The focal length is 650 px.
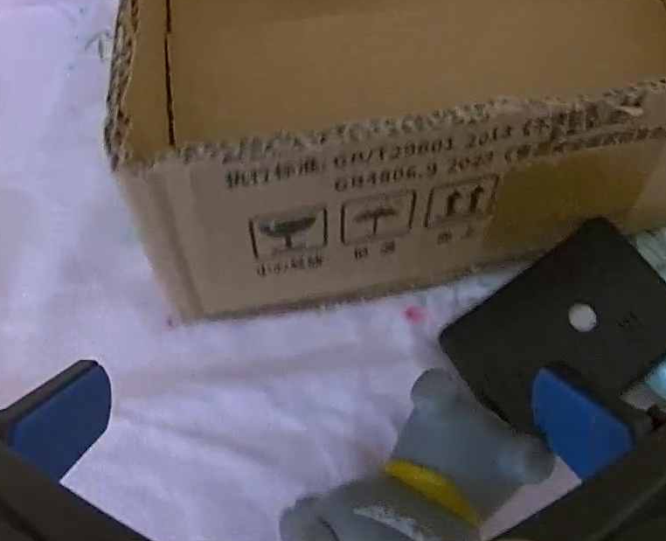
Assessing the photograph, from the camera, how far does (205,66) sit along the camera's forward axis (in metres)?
0.25

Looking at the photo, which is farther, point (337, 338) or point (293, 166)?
point (337, 338)

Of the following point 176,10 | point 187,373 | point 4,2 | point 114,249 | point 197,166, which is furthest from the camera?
point 4,2

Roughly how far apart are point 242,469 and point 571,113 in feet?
0.43

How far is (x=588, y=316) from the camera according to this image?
183 mm

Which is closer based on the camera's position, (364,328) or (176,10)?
(364,328)

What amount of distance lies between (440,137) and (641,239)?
0.12 metres

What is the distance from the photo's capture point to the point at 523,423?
0.18 meters

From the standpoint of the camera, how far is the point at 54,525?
6.6cm

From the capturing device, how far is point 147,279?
0.695 feet

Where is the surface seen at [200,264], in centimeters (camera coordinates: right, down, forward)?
(-3.6, -0.1, 17.3)

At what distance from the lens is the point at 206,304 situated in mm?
192

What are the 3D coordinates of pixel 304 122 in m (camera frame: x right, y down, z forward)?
(-0.010, -0.053, 0.230)

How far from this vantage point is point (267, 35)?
256 millimetres

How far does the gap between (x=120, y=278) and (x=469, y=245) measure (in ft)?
0.38

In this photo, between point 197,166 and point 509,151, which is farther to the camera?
point 509,151

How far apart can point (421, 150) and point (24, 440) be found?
0.355ft

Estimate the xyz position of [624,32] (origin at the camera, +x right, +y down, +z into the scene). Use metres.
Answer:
(0.136, -0.107, 0.265)

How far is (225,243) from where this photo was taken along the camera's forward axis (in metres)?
0.17

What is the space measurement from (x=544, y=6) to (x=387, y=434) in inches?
8.25

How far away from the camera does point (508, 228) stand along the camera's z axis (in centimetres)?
19.2

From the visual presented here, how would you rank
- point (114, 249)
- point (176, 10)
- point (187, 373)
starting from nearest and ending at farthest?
point (187, 373) < point (114, 249) < point (176, 10)

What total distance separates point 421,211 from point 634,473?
4.29 inches
